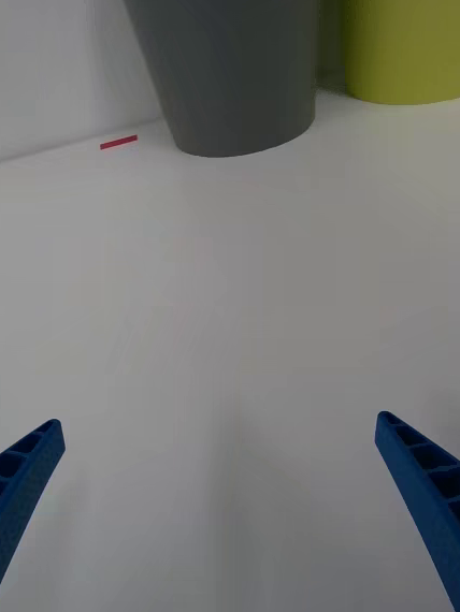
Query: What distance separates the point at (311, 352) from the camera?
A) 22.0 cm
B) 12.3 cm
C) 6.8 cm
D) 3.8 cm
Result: A
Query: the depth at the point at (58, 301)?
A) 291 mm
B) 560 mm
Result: A
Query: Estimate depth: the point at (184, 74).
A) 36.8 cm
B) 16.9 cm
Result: A
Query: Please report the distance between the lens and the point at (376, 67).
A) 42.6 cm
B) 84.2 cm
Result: A
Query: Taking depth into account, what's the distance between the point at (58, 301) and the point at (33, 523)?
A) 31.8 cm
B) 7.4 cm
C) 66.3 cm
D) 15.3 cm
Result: D
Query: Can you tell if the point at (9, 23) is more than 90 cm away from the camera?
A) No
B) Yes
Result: A
